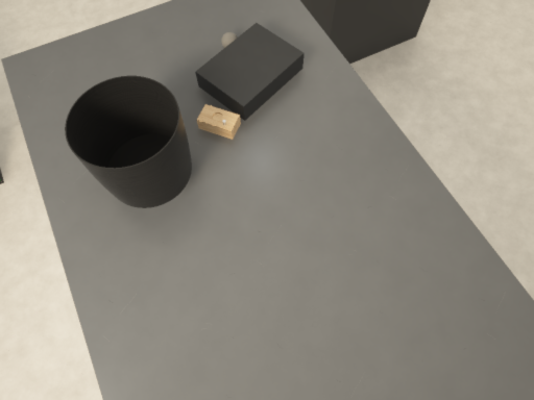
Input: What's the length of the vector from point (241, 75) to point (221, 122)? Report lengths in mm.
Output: 118
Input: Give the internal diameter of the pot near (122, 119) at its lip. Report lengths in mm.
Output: 189
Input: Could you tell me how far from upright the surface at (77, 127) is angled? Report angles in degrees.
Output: 1
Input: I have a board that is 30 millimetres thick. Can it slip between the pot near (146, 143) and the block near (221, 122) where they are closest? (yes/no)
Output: yes
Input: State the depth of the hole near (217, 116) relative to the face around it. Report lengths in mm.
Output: 5
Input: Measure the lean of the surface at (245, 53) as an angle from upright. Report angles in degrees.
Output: 90
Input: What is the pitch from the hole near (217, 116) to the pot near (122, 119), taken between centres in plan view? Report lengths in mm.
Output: 178
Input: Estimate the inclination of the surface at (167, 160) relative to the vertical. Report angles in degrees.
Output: 1
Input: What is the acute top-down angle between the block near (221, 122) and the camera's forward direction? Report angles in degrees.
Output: 67
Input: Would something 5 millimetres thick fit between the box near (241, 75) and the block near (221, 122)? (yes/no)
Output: yes
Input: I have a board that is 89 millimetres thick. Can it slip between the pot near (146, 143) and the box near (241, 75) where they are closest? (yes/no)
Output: yes
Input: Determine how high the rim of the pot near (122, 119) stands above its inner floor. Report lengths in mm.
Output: 167
